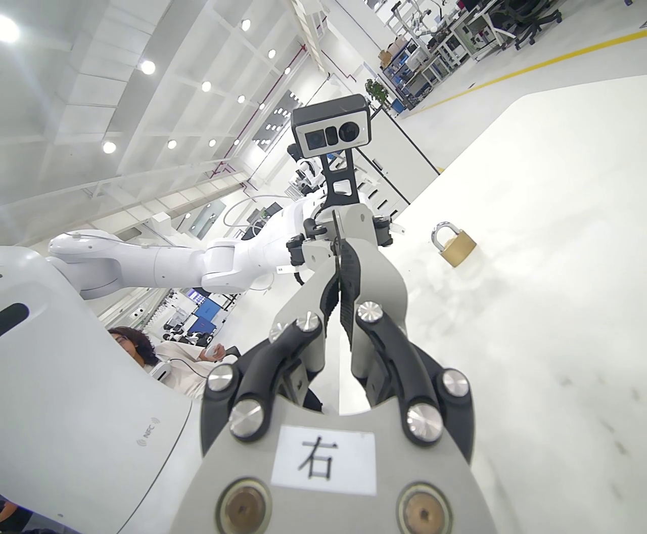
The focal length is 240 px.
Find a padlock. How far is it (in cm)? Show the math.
Pixel: (457, 249)
Edges: (439, 253), (462, 230)
Size in pixels = √((462 − 439)² + (253 − 230)²) = 33 px
Real size ≈ 4.2 cm
Distance = focal length × real size ÷ size in pixels = 240 × 4.2 ÷ 33 = 30.5 cm
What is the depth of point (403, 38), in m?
4.86
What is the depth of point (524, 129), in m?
0.40
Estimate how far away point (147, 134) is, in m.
3.95
